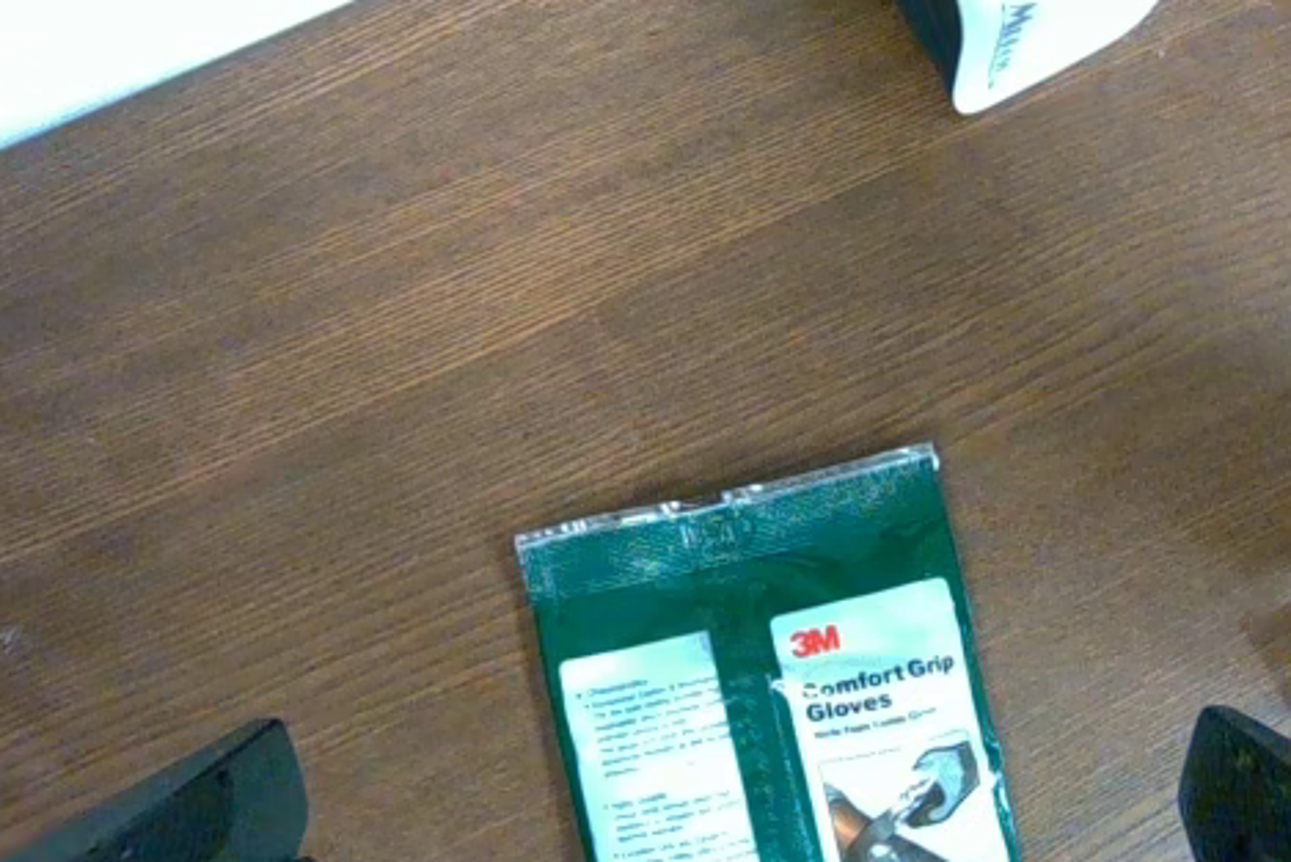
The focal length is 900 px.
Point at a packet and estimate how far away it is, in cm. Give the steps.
Location: (780, 739)
Opposite edges: (569, 779), (981, 691)
Size in the image = sqrt((981 - 569)^2 + (779 - 691)^2) = 421 px
Physical size ≈ 13.6 cm
Depth = focal length * physical size / size in the image = 900 * 13.6 / 421 = 29.1 cm
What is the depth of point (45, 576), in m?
0.308
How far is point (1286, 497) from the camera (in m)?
0.311
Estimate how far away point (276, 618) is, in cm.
30.6
